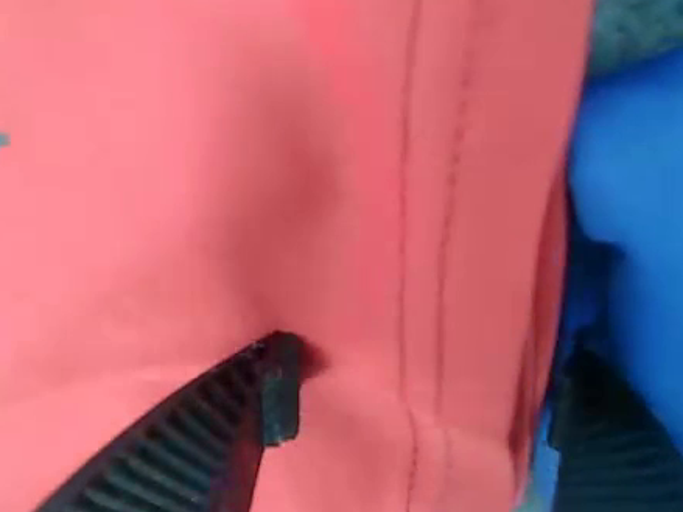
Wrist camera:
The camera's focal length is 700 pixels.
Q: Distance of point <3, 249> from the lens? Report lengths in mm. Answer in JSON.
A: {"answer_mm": 110}
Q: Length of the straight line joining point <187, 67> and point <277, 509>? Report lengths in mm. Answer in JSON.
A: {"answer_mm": 83}
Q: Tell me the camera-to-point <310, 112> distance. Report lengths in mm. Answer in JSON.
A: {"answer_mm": 98}
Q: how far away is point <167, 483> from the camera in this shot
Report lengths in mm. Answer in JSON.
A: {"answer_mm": 86}
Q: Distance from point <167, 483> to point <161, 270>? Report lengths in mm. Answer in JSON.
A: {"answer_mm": 36}
